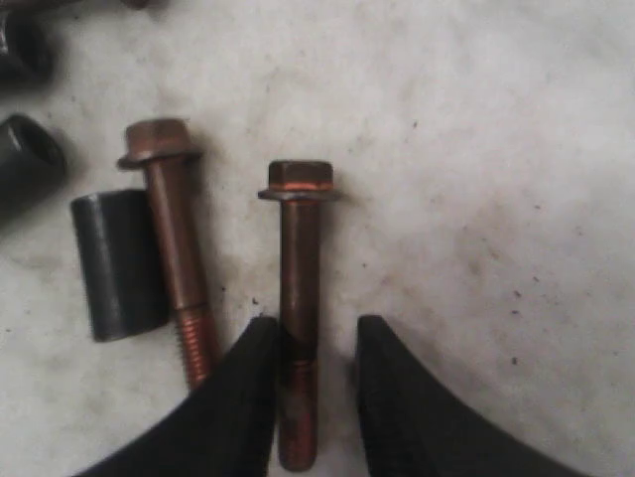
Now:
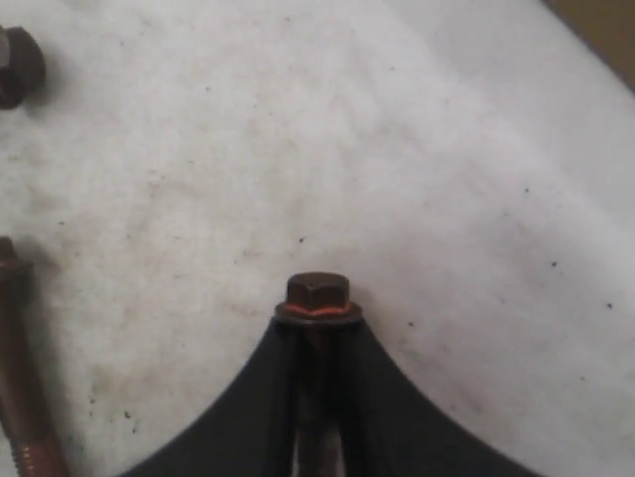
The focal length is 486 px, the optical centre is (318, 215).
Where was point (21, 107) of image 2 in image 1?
[144, 11]
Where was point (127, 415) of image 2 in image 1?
[255, 302]
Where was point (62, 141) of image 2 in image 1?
[182, 42]
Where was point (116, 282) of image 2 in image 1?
[238, 174]
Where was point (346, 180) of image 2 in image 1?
[460, 59]
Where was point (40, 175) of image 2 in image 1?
[165, 76]
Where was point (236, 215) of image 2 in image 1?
[349, 102]
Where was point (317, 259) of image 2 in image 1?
[432, 143]
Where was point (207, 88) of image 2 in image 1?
out of view
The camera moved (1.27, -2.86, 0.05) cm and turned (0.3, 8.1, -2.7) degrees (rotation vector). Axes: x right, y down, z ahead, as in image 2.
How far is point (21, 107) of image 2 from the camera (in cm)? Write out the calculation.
Match in image 1: (144, 11)
Lens distortion: small
With the camera's turn undone = (144, 11) rotated by (-0.3, -8.1, 2.7) degrees = (73, -9)
Parallax in y = -9 - 107 = -116 px
Pixels from centre = -9 - 215 = -224 px
Depth = (focal length * move down - pixels from centre * move ahead) / parallax = (486 * (-2.86) - (-224) * 0.05) / (-116) = (-1389.96 - (-11.2)) / (-116) = -1378.76 / (-116) = 11.9 cm
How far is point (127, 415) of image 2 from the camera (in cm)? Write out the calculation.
Match in image 1: (255, 302)
Lens distortion: small
With the camera's turn undone = (255, 302) rotated by (-0.3, -8.1, 2.7) degrees = (179, 302)
Parallax in y = 302 - 415 = -113 px
Pixels from centre = 302 - 215 = 87 px
Depth = (focal length * move down - pixels from centre * move ahead) / parallax = (486 * (-2.86) - 87 * 0.05) / (-113) = (-1389.96 - 4.35) / (-113) = -1394.31 / (-113) = 12.3 cm
